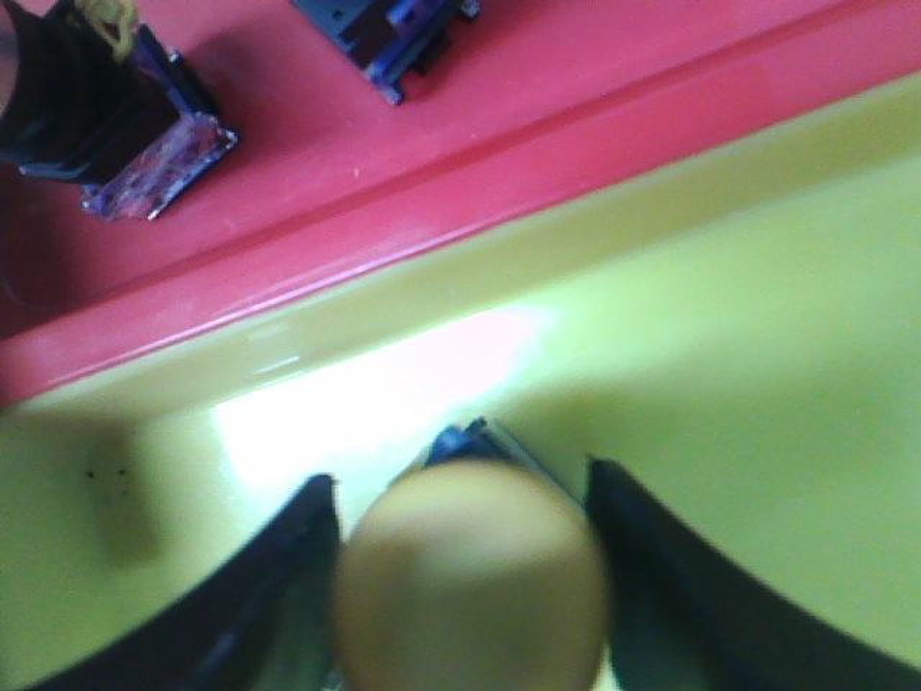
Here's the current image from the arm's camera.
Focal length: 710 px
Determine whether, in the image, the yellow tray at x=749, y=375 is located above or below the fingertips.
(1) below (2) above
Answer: (2)
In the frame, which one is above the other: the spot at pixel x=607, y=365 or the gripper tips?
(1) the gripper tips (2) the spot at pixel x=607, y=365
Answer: (2)
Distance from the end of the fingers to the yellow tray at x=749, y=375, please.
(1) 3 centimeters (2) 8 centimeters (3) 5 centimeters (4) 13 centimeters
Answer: (2)
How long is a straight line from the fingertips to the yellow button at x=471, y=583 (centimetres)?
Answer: 3 centimeters
